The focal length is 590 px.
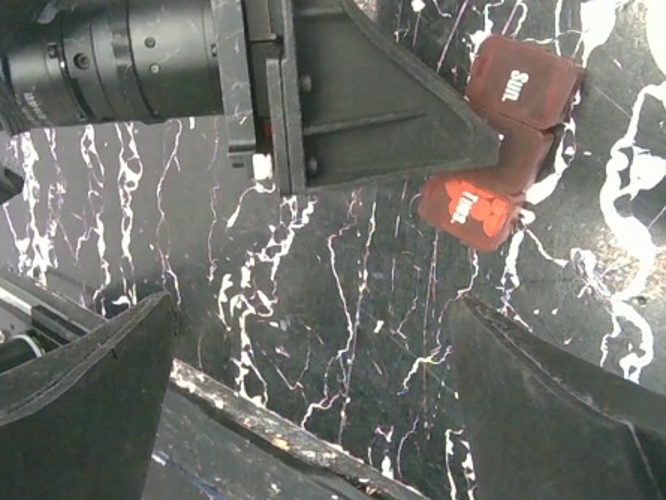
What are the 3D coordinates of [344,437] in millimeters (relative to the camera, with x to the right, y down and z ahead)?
(7, 113, 359)

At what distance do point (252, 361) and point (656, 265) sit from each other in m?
0.25

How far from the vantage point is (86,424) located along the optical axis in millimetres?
93

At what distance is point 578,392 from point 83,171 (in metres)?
0.45

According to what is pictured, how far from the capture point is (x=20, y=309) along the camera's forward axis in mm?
576

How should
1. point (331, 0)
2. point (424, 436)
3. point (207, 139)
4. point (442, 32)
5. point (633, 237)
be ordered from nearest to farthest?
point (331, 0), point (633, 237), point (442, 32), point (424, 436), point (207, 139)

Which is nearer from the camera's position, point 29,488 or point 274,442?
point 29,488

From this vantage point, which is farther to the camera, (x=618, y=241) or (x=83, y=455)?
(x=618, y=241)

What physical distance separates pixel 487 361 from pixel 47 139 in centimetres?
46.6

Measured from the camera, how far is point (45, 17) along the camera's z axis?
19.5 centimetres

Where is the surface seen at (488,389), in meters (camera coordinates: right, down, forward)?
(0.031, 0.028, 0.118)

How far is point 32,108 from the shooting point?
21.1cm

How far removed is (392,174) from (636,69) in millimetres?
104

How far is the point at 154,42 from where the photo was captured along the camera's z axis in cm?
20.1

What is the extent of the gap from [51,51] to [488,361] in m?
0.18

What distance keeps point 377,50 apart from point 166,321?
0.12m

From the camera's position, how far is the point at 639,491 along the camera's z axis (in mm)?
64

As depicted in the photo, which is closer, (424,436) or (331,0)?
(331,0)

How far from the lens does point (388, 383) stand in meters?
0.33

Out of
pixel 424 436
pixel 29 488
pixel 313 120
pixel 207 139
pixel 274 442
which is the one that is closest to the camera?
pixel 29 488

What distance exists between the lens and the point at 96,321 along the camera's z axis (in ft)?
1.62

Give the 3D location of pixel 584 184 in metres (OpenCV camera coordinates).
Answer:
(0.105, -0.027, 0.248)

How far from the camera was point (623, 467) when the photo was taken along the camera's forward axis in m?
0.07
